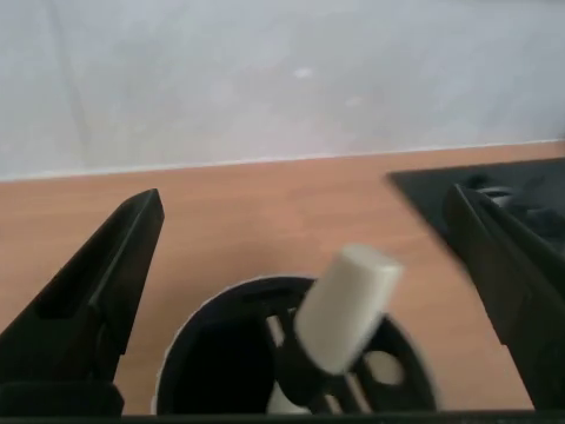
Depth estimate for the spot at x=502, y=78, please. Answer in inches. 31.4 in.
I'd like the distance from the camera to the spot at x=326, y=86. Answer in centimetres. 70.7 cm.
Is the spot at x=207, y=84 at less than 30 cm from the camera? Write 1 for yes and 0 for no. 0
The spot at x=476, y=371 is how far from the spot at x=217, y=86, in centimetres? 56.0 cm.
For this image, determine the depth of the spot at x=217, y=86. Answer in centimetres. 64.3 cm.
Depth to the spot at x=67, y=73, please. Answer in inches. 22.1 in.
